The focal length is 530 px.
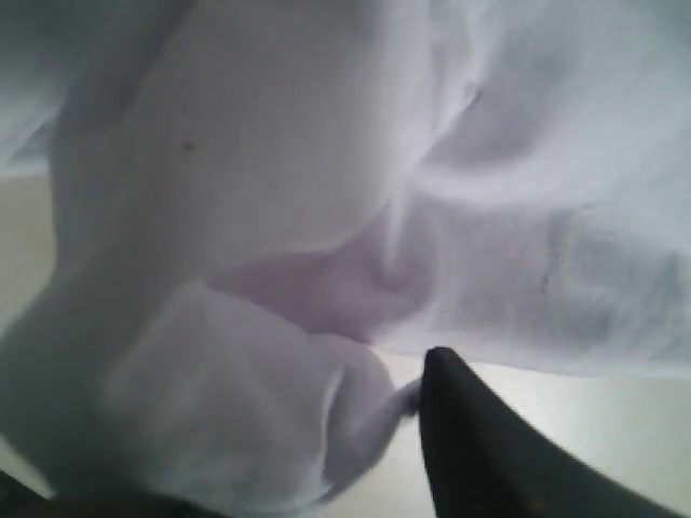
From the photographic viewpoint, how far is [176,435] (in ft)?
0.262

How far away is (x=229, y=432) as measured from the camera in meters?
0.085

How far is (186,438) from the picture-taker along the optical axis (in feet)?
0.259

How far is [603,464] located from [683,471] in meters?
0.055

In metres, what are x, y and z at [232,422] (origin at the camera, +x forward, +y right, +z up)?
(0.086, -0.018, -0.030)

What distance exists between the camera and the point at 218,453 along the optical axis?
78 millimetres

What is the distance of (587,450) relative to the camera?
26.3 cm

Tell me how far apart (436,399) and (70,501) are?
0.064m

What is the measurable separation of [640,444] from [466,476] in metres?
0.230

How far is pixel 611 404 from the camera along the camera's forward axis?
246 mm

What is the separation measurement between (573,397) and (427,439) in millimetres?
157

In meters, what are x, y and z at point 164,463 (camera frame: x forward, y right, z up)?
(0.072, -0.024, -0.031)

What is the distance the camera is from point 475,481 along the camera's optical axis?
3.17 inches

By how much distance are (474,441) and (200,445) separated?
0.041m

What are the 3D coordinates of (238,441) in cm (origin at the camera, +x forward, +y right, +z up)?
(8.9, -1.8, -3.4)

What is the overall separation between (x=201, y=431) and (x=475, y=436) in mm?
42

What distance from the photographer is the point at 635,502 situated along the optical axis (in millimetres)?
64

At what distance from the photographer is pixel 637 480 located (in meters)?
0.282
